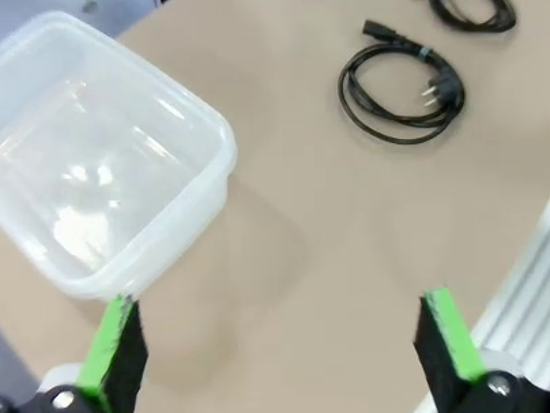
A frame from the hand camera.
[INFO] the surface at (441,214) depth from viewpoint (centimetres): 51.8
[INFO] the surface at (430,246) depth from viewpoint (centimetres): 50.2
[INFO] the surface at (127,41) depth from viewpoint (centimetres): 65.7
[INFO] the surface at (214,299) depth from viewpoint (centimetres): 48.3
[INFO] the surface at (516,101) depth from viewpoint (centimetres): 58.7
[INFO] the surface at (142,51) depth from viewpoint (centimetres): 64.5
